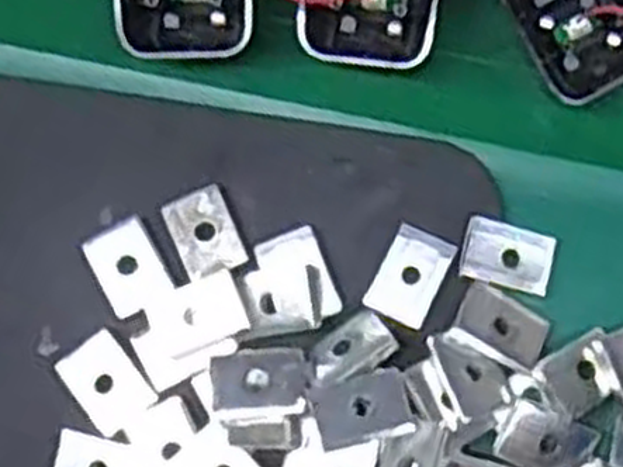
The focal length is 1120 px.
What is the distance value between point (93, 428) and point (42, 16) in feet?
0.564

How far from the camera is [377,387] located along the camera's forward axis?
33.3 cm

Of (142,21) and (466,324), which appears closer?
(466,324)

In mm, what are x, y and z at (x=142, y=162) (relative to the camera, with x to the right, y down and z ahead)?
(-53, -23, 374)

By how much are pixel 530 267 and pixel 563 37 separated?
8.1 cm

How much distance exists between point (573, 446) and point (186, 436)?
0.117 metres

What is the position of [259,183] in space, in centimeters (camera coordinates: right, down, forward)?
(-1.6, -1.6, 36.7)

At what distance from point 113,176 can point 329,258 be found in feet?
0.245

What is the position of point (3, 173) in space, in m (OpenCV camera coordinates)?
(-0.097, -0.019, 0.382)

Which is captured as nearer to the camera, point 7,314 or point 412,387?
point 412,387

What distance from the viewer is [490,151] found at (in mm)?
366

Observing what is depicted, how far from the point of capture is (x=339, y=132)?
36.9 centimetres

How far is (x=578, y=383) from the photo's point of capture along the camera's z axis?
1.097 ft

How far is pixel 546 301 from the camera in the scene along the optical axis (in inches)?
13.69

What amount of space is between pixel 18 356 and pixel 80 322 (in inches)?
0.82

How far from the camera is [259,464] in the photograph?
1.122 feet

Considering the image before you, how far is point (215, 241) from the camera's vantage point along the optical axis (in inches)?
14.14

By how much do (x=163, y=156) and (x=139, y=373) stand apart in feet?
0.228

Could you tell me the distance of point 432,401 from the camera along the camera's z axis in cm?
33.4

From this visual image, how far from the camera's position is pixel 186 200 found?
36.4 centimetres
